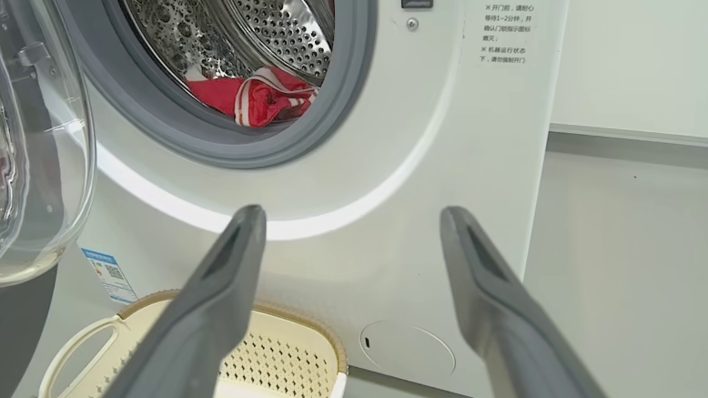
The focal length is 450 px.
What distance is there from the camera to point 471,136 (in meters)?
0.331

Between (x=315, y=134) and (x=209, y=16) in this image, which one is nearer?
(x=315, y=134)

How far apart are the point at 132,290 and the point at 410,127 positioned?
0.480 metres

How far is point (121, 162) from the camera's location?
1.618 ft

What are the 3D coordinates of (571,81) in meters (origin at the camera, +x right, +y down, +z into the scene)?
(0.409, -0.223, 0.869)

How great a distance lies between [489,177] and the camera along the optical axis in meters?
0.347

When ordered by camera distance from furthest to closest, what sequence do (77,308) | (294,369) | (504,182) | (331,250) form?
(77,308) > (294,369) > (331,250) > (504,182)

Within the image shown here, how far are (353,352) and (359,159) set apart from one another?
26.3cm

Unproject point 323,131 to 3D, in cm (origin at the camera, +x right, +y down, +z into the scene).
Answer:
(-2.7, -5.8, 38.4)

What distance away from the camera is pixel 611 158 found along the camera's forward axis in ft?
3.191

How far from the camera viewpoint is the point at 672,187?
87.7cm

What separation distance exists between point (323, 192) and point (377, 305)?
0.455ft

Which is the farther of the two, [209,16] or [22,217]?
[209,16]

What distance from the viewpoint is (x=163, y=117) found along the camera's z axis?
452mm

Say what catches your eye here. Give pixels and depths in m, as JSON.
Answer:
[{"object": "basket", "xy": [139, 310], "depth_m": 0.500}, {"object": "clothes", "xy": [254, 102], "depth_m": 0.478}]

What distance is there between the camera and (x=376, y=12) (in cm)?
32.0

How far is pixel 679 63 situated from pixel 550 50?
0.687 meters

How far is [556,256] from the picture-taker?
0.741m
